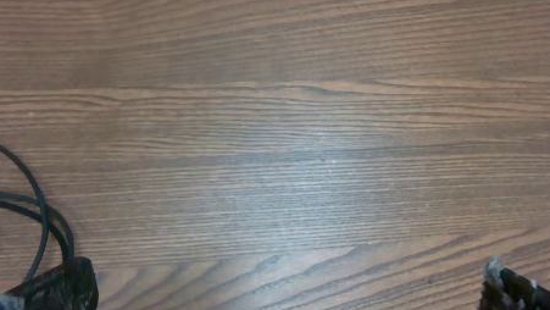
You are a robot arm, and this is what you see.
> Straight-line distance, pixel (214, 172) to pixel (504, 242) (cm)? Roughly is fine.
28 cm
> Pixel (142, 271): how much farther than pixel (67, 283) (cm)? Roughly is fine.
24 cm
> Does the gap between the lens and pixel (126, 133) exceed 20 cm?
yes
